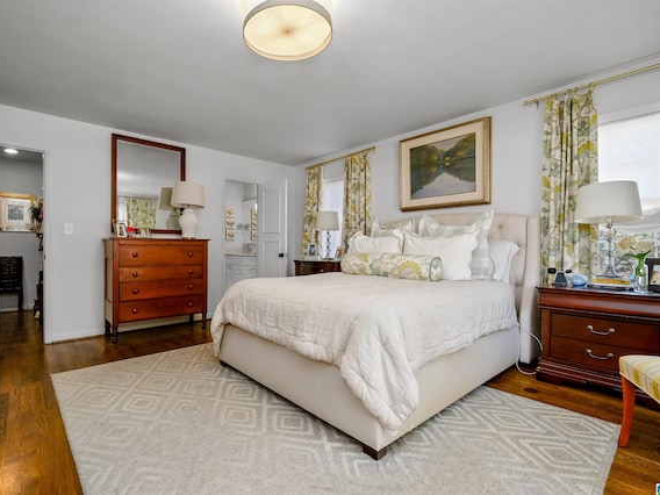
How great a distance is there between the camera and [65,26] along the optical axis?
1.98 m

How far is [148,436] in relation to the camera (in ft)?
5.42

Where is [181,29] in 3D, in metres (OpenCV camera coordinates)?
(-0.93, -1.37, 2.05)

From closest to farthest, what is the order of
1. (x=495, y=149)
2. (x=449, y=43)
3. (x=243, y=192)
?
(x=449, y=43) < (x=495, y=149) < (x=243, y=192)

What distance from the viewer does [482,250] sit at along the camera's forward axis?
9.33 ft

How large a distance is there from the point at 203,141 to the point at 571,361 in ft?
14.3

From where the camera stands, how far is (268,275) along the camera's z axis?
531cm

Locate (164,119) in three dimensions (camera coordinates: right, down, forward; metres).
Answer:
(-1.78, -1.37, 3.49)

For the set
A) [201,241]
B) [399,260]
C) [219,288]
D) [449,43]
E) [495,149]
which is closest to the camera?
[449,43]

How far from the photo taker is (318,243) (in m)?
5.00

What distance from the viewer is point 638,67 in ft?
8.51

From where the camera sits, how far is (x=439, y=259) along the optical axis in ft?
8.74

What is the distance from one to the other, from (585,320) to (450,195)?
5.54ft

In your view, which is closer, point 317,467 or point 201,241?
point 317,467

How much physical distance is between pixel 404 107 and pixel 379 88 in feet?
1.69

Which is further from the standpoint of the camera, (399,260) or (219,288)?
(219,288)

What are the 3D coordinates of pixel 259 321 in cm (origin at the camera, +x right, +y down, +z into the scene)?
(-45, 47, 212)

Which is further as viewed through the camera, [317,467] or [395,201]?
[395,201]

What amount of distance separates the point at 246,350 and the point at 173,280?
1.86 metres

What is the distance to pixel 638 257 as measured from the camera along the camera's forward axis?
2414 millimetres

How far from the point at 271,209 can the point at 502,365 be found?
381cm

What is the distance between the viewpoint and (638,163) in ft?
8.66

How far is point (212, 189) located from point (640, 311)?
14.7 ft
